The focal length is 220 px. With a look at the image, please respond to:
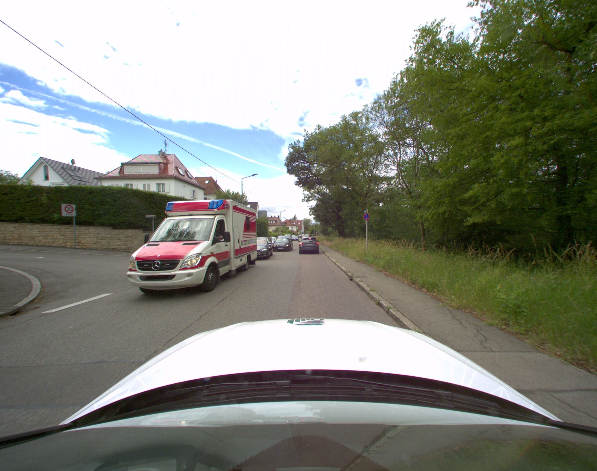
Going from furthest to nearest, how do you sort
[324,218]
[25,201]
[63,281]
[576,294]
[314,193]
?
1. [314,193]
2. [324,218]
3. [25,201]
4. [63,281]
5. [576,294]

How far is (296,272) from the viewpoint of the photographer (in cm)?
930

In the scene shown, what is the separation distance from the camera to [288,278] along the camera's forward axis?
314 inches

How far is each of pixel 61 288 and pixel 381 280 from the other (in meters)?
10.0

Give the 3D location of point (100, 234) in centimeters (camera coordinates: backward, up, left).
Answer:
(-1618, -3, 1463)

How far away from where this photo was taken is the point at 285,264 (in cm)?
1191

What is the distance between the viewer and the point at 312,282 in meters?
7.26

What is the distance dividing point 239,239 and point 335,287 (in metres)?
4.14

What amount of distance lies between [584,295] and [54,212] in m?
25.4

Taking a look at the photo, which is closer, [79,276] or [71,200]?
[79,276]

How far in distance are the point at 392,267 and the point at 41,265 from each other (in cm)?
1524

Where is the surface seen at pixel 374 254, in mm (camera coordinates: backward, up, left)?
(-10707, -938, -3445)

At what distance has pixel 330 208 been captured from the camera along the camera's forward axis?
3372cm

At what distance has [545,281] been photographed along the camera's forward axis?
4110mm

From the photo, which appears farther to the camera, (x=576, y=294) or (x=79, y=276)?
(x=79, y=276)

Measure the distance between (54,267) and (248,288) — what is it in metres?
9.78

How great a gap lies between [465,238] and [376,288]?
30.1ft

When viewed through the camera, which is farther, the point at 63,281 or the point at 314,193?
the point at 314,193

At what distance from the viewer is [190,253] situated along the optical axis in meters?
5.65

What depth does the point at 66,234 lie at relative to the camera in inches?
634

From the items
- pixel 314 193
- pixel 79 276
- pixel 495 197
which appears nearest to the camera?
pixel 495 197

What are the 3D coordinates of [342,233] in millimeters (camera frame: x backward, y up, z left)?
(-35872, 121, -6375)

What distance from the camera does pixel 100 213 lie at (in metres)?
16.0
